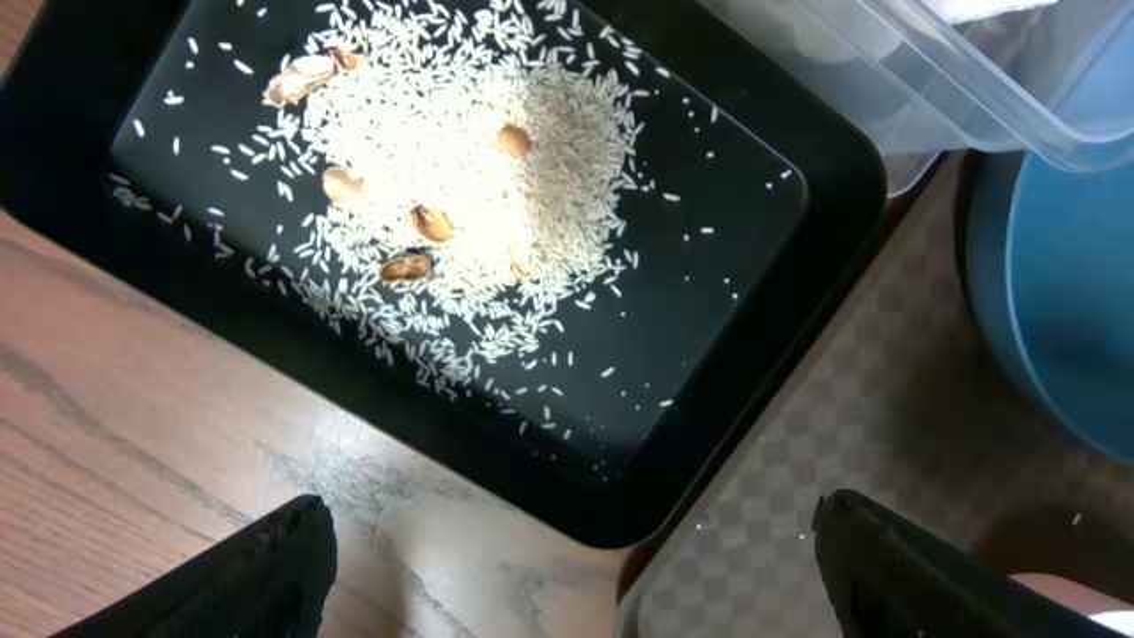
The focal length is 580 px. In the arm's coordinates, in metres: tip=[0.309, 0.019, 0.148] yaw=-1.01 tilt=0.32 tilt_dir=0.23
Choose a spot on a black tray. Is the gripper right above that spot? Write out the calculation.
Black tray: at (711, 344)
Spot straight below the gripper: (529, 343)
Gap right in the image ~ 0.081 m
Gap up in the image ~ 0.000 m
Image right, in the arm's axes = (cos(yaw), sin(yaw)) = (cos(-1.01), sin(-1.01)) = (0.532, -0.847)
Image up, in the arm's axes = (-sin(yaw), cos(yaw)) = (0.847, 0.532)
Move = gap right * image right + gap up * image up = 0.081 * (0.532, -0.847) + 0.000 * (0.847, 0.532) = (0.043, -0.069) m
Target = tip + move = (0.309, 0.019) + (0.043, -0.069) = (0.352, -0.050) m
Distance to move = sqrt(0.043**2 + (-0.069)**2) = 0.081 m
Lined up (within 0.02 m)? 0.081 >= 0.02, so no
